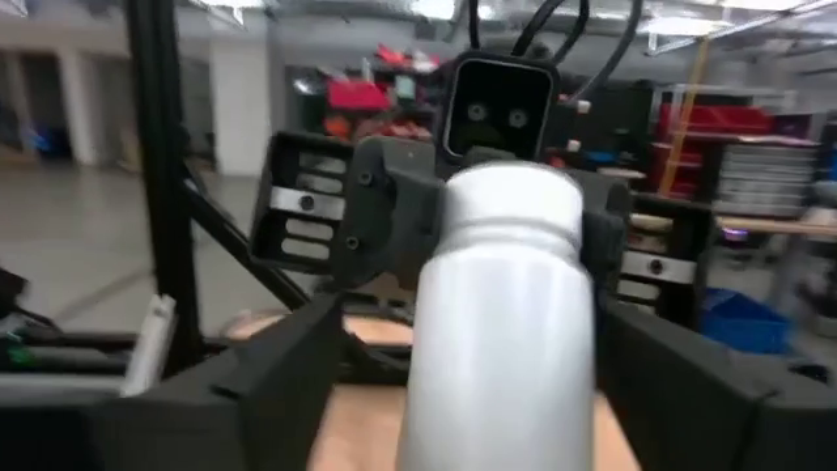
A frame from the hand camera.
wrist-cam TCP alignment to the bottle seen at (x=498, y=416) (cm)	0.4 to the right, 0.2 down
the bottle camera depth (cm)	7.7
